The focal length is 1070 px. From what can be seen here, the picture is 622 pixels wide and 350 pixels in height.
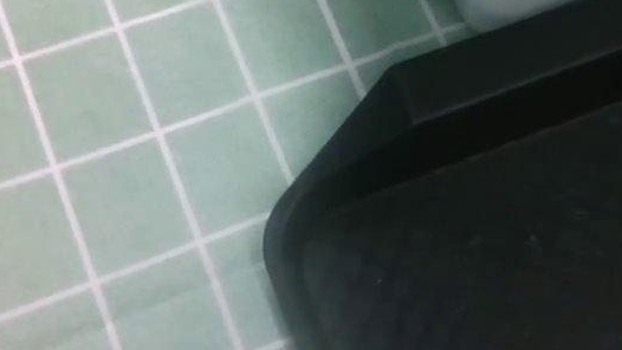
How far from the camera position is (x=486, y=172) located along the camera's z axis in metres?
0.420

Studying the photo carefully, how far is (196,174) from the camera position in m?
0.432

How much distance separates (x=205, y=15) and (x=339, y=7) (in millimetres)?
54

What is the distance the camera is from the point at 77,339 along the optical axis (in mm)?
416

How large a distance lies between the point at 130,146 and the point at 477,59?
13.9 cm

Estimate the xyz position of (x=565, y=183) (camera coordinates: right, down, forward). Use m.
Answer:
(0.100, 0.004, 0.416)

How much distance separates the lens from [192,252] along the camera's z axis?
423 mm

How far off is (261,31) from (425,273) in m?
0.122

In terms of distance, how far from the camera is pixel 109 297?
0.420 meters

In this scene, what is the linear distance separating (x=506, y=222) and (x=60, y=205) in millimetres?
169

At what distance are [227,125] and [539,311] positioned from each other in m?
0.143

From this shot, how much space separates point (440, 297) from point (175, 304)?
0.098 metres

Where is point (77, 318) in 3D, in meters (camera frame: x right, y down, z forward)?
(-0.084, 0.053, 0.419)

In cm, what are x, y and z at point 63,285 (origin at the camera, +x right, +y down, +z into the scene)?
(-9.0, 4.1, 42.3)

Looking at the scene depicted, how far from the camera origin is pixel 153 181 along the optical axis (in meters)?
0.433

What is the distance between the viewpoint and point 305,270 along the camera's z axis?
16.28 inches

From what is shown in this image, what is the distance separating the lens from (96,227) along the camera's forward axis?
42.9cm

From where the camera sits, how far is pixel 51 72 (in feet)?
1.474
